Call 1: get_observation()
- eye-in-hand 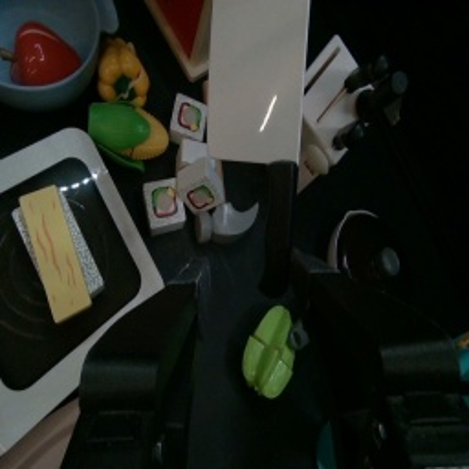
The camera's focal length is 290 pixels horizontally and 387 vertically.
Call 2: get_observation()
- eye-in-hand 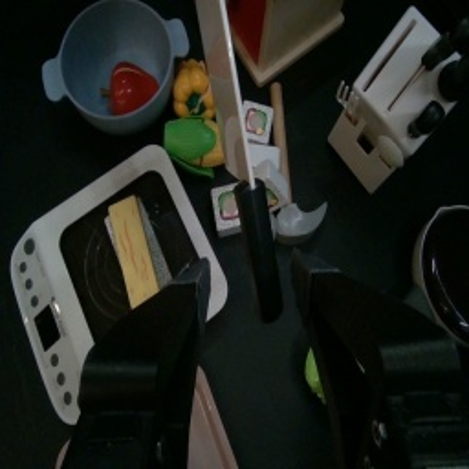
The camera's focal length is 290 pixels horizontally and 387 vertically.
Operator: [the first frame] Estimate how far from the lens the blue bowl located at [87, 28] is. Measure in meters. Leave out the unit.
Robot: 0.336
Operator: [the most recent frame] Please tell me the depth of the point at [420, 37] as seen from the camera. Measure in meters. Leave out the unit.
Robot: 0.274
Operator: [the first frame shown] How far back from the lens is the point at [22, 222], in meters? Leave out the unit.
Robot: 0.250
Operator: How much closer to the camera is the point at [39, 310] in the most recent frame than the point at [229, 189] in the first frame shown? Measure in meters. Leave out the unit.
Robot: 0.083
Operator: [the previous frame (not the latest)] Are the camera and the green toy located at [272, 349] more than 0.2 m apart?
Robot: yes
